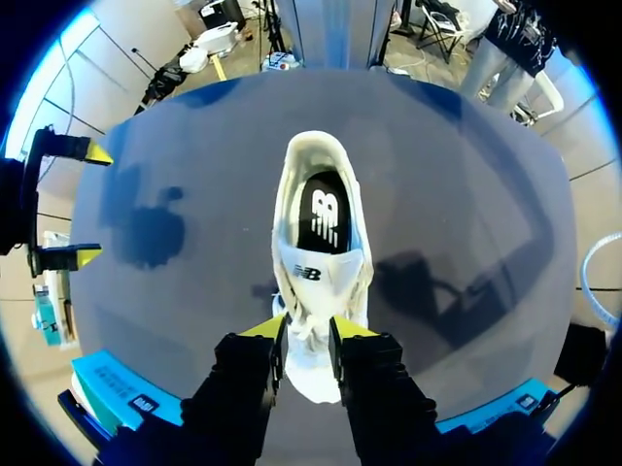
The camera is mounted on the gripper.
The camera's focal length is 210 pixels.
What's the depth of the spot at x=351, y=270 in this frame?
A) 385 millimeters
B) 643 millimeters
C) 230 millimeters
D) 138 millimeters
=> D
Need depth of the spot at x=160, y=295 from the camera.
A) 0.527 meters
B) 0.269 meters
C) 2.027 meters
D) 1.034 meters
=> B
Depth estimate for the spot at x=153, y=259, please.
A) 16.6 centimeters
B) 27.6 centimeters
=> B
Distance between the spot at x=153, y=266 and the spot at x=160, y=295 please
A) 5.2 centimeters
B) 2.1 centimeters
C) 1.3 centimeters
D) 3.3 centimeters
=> A
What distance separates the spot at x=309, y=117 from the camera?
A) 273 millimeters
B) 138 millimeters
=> A
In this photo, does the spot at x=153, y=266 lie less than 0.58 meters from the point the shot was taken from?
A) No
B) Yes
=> B
